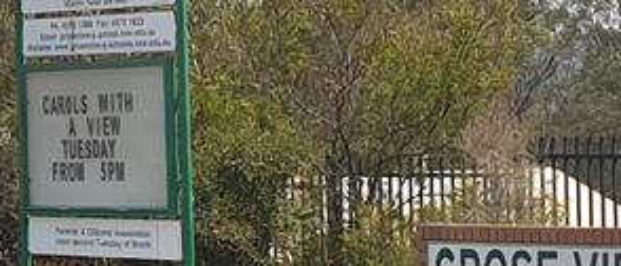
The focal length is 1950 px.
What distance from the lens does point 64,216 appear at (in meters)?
16.1

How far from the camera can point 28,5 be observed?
16.3 metres

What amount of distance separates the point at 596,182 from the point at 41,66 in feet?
15.3

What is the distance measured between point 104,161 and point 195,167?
123cm

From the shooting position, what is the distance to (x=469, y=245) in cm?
1394

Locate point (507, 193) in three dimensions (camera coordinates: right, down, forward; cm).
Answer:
(169, 51, 1664)

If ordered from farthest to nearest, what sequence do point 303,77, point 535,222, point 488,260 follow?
point 303,77 > point 535,222 > point 488,260

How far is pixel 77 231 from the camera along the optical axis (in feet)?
52.6

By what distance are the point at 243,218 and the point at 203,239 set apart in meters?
0.40

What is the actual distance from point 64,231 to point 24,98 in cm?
118

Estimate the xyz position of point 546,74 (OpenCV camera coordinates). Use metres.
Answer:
(7.27, -1.79, 60.13)

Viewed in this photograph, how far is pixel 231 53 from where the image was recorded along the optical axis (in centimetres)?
1991

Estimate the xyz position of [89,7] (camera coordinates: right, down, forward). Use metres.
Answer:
(-1.79, -1.02, 15.83)

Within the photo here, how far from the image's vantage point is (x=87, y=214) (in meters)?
15.9

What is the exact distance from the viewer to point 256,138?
55.7 feet

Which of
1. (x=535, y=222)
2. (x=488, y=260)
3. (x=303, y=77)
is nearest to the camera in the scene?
(x=488, y=260)

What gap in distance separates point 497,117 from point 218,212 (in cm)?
479

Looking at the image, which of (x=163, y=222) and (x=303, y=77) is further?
(x=303, y=77)

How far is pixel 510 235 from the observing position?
13.7 metres

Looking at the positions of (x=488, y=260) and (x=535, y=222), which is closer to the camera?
(x=488, y=260)

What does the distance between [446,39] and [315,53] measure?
133 centimetres

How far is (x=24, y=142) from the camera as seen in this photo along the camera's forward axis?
645 inches

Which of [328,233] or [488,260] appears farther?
[328,233]
